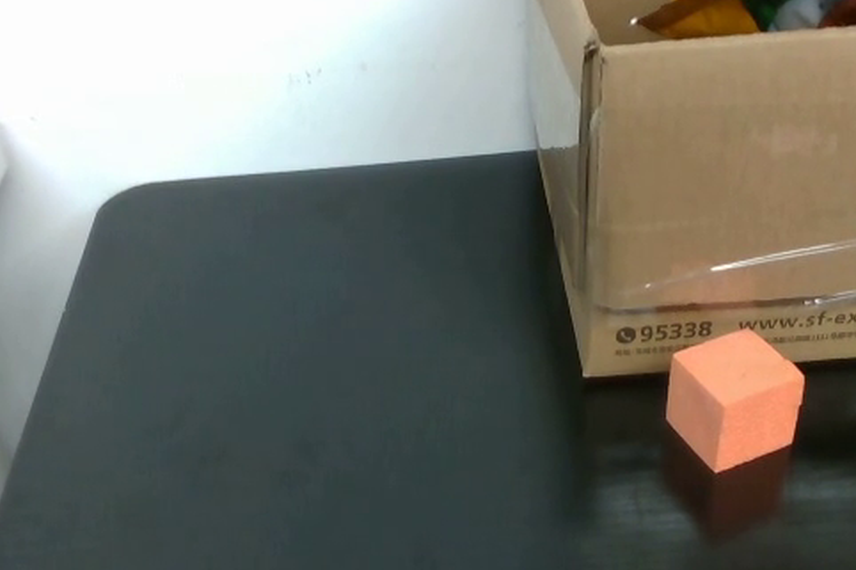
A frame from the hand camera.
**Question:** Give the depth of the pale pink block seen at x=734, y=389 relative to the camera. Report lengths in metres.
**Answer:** 0.404 metres

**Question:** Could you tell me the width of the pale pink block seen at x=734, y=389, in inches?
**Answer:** 2.2 inches

